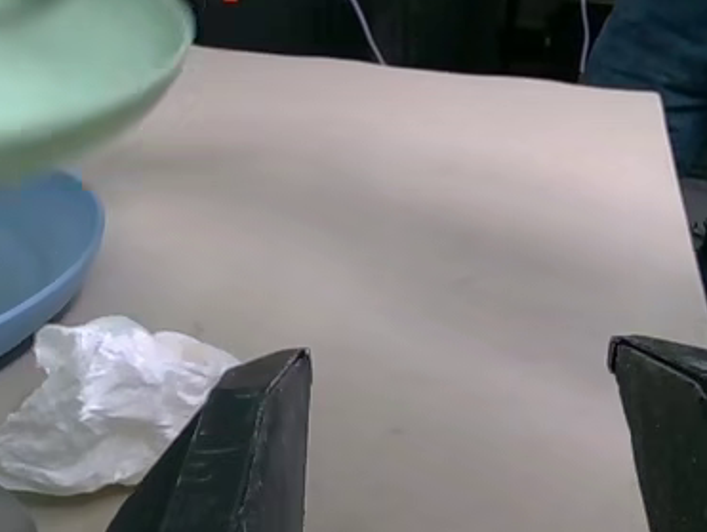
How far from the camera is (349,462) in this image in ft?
0.697

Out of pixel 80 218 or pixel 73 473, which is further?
pixel 80 218

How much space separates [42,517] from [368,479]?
8.5 cm

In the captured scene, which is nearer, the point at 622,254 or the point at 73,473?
the point at 73,473

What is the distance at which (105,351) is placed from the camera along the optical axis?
0.635ft

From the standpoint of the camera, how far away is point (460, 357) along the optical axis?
258 millimetres

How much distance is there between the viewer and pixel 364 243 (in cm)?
33.3

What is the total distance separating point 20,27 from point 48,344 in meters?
0.115

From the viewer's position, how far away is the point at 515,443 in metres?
0.219

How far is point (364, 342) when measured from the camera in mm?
265

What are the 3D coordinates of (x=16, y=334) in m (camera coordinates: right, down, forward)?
(-0.108, 0.022, 0.245)

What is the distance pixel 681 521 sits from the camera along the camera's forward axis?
0.263 feet

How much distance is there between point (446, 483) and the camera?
20.5 centimetres

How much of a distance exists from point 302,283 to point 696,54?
693 mm

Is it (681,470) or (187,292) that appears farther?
(187,292)

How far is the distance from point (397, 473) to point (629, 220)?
0.705ft

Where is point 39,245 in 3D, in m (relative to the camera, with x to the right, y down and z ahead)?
(-0.127, -0.008, 0.309)

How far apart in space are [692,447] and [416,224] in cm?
28.0

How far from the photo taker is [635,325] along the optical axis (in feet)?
0.913

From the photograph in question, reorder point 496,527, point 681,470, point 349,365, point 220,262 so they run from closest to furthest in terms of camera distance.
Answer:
point 681,470 < point 496,527 < point 349,365 < point 220,262

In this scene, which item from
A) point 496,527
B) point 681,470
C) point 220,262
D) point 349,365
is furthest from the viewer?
point 220,262

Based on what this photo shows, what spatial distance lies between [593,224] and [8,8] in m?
0.261

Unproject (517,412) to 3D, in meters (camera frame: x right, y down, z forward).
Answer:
(0.051, 0.046, 0.232)
